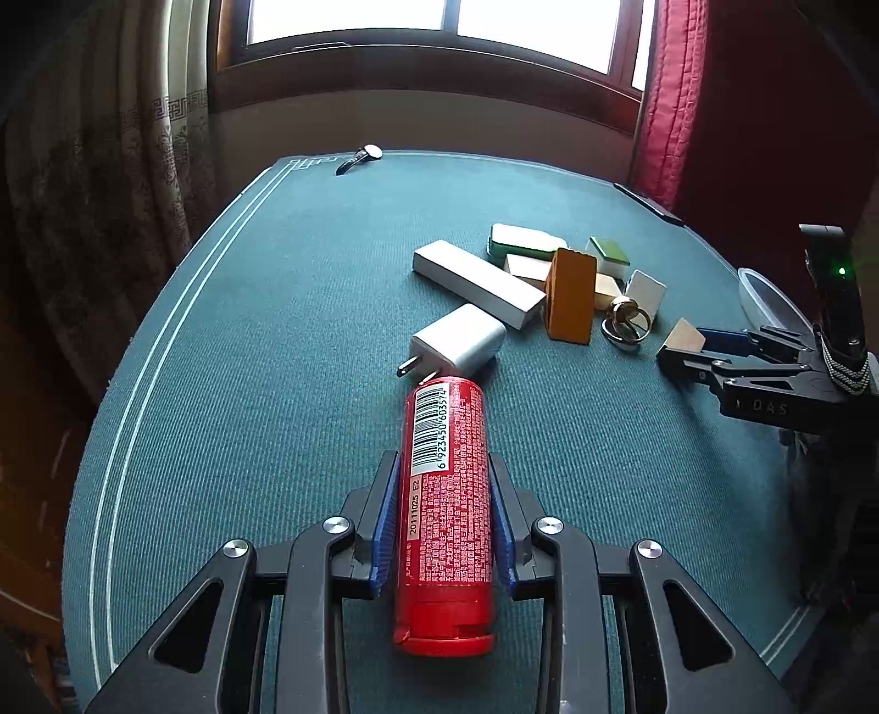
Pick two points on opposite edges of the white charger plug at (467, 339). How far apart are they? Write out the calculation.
Actual size ~ 5.4 cm
Opposite edges: (410, 373), (499, 321)
Apparent size = sqrt((499 - 410)**2 + (373 - 321)**2) = 103 px
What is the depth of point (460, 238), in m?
0.279
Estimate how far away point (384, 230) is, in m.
0.279
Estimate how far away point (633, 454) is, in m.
0.155
